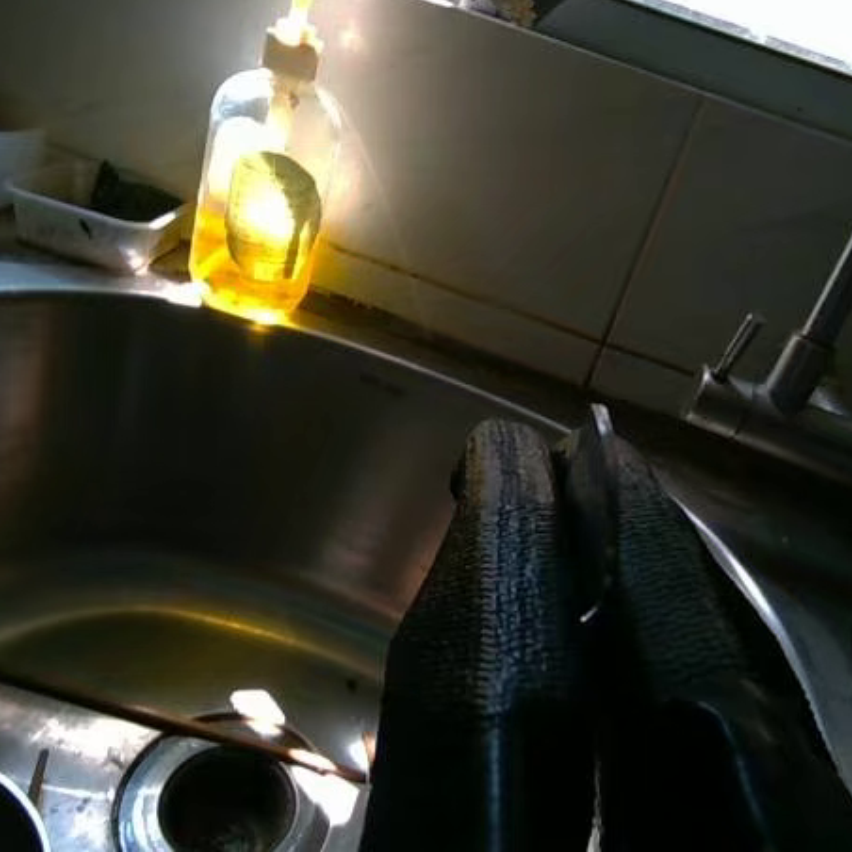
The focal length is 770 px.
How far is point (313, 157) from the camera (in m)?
0.447
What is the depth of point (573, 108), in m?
0.448
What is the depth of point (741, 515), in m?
0.425
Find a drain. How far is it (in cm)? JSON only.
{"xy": [227, 800], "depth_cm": 41.8}
